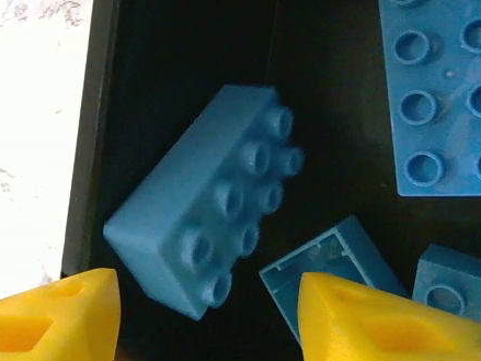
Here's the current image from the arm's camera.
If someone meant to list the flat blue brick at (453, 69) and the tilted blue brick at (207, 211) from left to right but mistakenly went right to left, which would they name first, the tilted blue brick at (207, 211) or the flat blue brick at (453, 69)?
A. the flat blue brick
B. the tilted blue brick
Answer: A.
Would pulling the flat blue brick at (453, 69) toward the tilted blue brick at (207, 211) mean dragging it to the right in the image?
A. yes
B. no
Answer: B.
